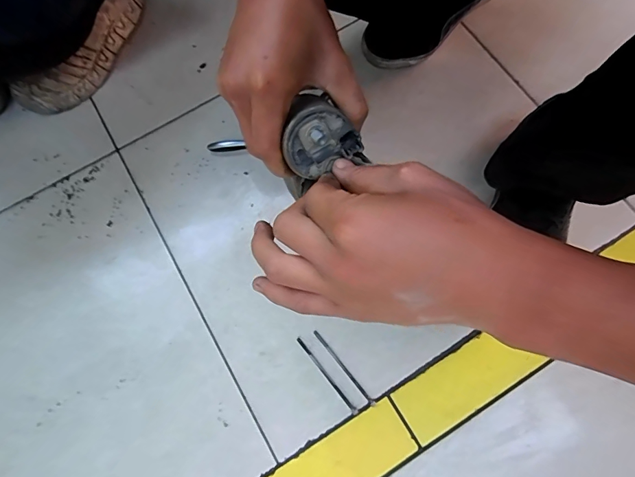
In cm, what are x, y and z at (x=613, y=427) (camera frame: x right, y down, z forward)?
(37.4, 23.8, 49.6)

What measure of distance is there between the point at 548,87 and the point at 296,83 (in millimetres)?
553

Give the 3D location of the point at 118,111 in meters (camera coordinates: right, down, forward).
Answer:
(-0.328, -0.208, 0.646)

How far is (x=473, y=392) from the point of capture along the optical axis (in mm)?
512

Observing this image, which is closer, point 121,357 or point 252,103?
point 252,103

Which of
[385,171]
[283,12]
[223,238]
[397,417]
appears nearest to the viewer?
[385,171]

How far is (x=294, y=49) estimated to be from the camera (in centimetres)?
25.9

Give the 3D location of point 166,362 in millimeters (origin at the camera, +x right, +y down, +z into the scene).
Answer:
(-206, 169, 535)

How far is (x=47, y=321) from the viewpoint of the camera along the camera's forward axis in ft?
1.80

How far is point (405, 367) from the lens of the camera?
0.51 m

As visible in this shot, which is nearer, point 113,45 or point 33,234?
point 33,234

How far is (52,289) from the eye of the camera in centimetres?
56.3

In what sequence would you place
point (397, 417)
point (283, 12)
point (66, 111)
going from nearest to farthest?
1. point (283, 12)
2. point (397, 417)
3. point (66, 111)

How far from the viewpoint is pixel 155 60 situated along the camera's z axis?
2.227ft

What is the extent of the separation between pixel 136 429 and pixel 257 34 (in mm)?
498

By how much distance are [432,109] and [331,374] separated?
430mm

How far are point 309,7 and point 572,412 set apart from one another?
0.55 m

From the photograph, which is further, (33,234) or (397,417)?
(33,234)

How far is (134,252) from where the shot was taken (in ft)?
1.90

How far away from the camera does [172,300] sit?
22.05 inches

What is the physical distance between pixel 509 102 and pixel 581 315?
0.55 meters

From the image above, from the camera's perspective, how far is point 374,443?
497mm

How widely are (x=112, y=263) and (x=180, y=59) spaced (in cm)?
36.4
